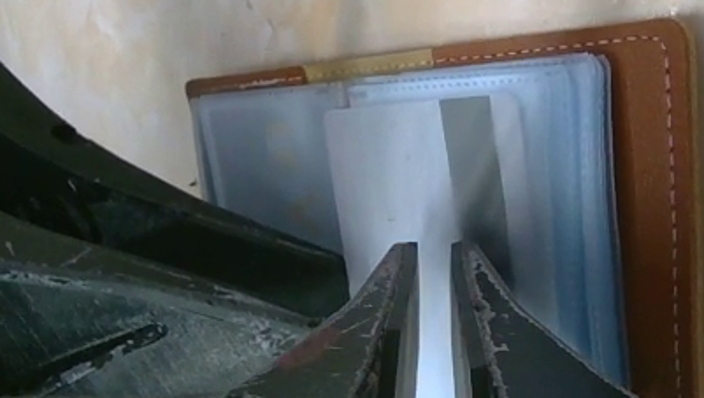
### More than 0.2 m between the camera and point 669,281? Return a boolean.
False

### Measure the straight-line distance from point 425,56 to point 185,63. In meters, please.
Around 0.112 m.

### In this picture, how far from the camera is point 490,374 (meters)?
Around 0.085 m.

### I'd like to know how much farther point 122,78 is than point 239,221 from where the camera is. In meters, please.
Around 0.099 m.

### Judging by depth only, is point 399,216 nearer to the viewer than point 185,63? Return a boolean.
True

